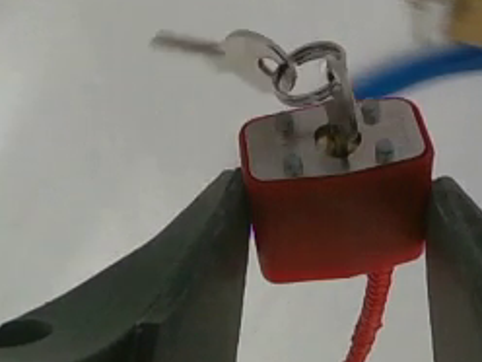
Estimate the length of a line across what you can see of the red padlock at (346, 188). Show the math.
Physical size: about 3.2 cm
Edge pixels: (250, 206), (430, 173)
Size in the image = sqrt((430 - 250)^2 + (206 - 173)^2) = 183 px
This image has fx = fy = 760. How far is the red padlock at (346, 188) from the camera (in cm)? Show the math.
Depth = focal length * physical size / size in the image = 760 * 3.2 / 183 = 13.3 cm
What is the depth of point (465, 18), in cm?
35.6
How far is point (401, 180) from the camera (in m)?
0.131
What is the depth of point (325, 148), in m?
0.131
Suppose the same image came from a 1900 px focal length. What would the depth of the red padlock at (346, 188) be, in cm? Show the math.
Depth = focal length * physical size / size in the image = 1900 * 3.2 / 183 = 33.2 cm
